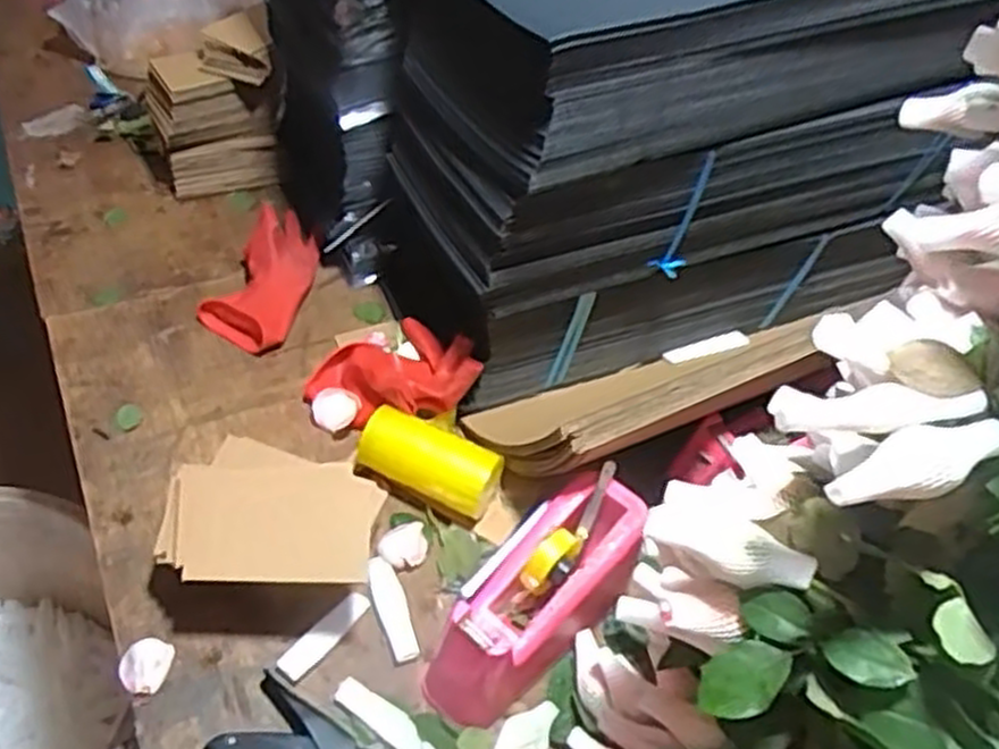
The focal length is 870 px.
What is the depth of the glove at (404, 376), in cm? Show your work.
Edge pixels: (310, 416), (473, 345)
True span ≈ 17.1 cm
Span in pixels = √((473 − 310)² + (416 − 345)²) = 178 px
Depth = focal length × true span / span in pixels = 870 × 17.1 / 178 = 83.6 cm
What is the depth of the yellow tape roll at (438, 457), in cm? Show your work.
Edge pixels: (361, 430), (493, 494)
True span ≈ 13.2 cm
Span in pixels = √((493 − 361)² + (494 − 430)²) = 147 px
Depth = focal length × true span / span in pixels = 870 × 13.2 / 147 = 78.1 cm
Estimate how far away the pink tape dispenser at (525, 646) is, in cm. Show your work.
Edge pixels: (635, 493), (433, 708)
True span ≈ 22.8 cm
Span in pixels = √((635 − 433)² + (708 − 493)²) = 295 px
Depth = focal length × true span / span in pixels = 870 × 22.8 / 295 = 67.2 cm
